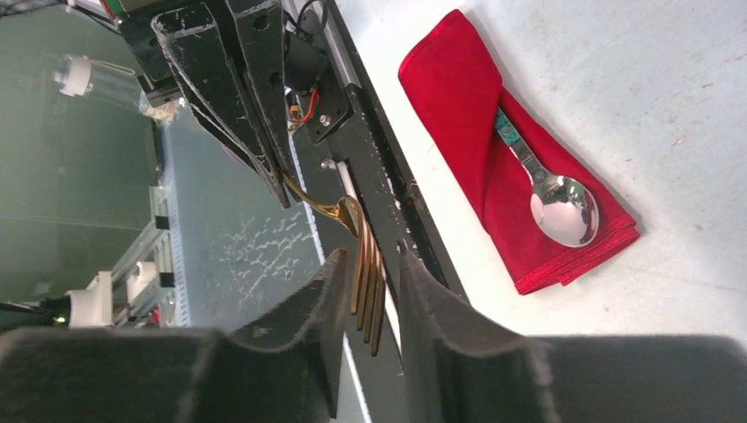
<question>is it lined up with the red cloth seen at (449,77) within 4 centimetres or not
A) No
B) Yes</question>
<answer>A)</answer>
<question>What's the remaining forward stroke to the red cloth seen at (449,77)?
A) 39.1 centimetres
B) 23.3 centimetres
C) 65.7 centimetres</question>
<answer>B)</answer>
